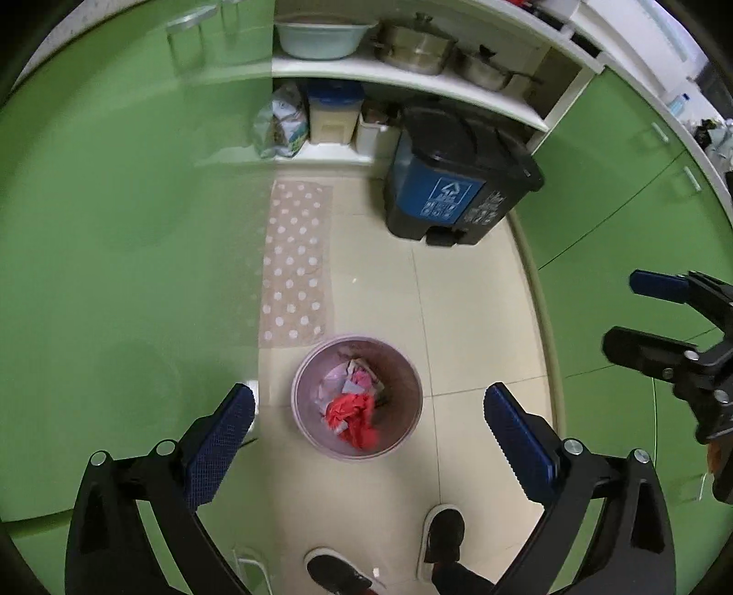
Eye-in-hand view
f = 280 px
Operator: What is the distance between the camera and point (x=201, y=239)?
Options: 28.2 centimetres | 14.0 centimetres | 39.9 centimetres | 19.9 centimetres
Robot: 28.2 centimetres
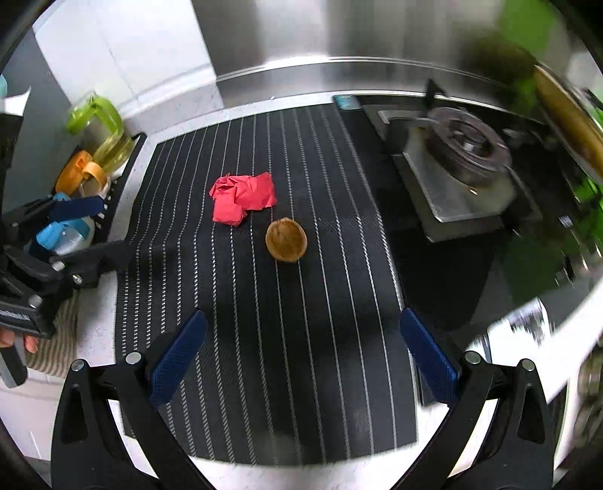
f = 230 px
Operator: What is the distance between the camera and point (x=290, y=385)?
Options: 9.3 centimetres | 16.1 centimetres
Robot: 16.1 centimetres
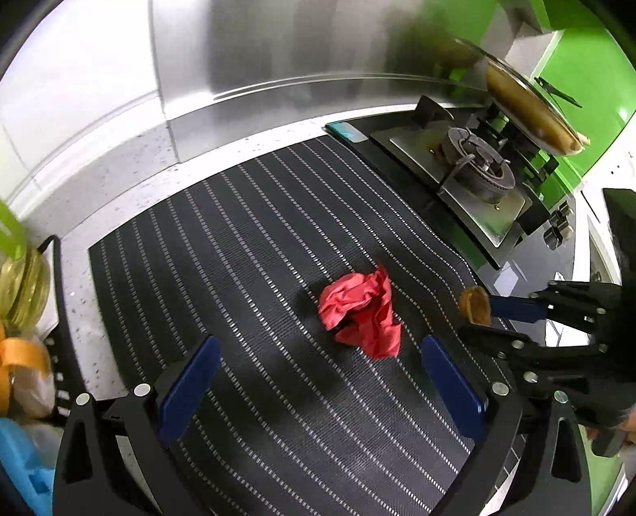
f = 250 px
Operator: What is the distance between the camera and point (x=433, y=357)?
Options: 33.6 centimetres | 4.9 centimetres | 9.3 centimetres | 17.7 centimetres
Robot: 9.3 centimetres
